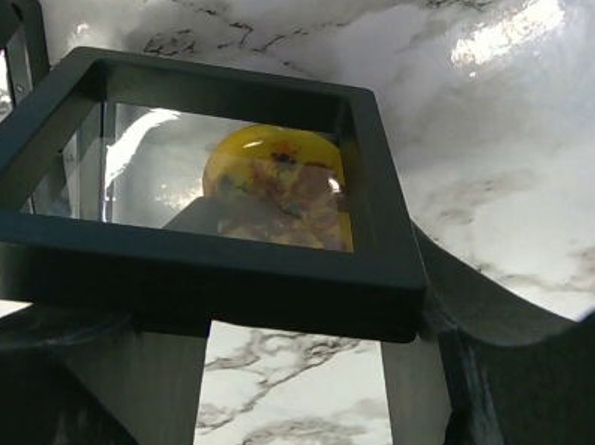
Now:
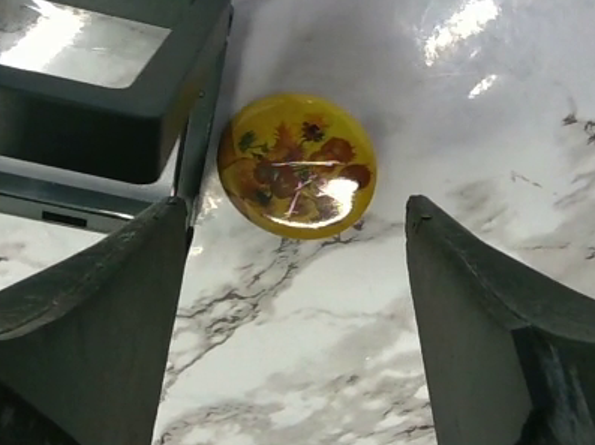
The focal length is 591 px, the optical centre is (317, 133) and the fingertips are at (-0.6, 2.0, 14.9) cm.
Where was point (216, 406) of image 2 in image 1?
[301, 422]
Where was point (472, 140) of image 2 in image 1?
out of view
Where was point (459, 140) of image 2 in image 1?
[593, 204]
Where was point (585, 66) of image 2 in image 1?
out of view
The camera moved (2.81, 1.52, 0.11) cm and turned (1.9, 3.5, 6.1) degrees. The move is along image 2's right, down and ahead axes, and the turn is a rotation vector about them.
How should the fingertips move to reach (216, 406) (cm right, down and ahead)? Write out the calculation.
Match in image 1: (301, 422)
Lens distortion: small
Corrected for the turn = (301, 422) rotated by (-1.9, -3.5, -6.1) degrees = (297, 449)
Shift in x = 297 - 216 = 81 px
Pixels from centre = 297 - 317 = -20 px
Depth = (focal length * move right - pixels from centre * move ahead) / shift = (591 * 2.81 - (-20) * 0.11) / 81 = (1660.71 - (-2.2)) / 81 = 1662.91 / 81 = 20.5 cm
Right of the camera = (x - centre x) * depth / focal length = (216 - 317) * 20.5 / 591 = -3.5 cm
Down from the camera = (y - centre y) * depth / focal length = (406 - 133) * 20.5 / 591 = 9.5 cm
Offset = (right, down, depth) - fingertips = (-3.5, 9.5, 20.5) - (-0.6, 2.0, 14.9) = (-2.9, 7.5, 5.6) cm
If I closed now, would that point be between the fingertips? no
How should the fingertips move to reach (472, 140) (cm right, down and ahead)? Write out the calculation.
Match in image 1: out of view, so can't triangulate
Depth ~ 16.3 cm
Right of the camera = (x - centre x) * depth / focal length = (472 - 317) * 16.3 / 591 = 4.3 cm
Down from the camera = (y - centre y) * depth / focal length = (140 - 133) * 16.3 / 591 = 0.2 cm
Offset = (right, down, depth) - fingertips = (4.3, 0.2, 16.3) - (-0.6, 2.0, 14.9) = (4.9, -1.8, 1.4) cm
If I closed now, would that point be between the fingertips? no
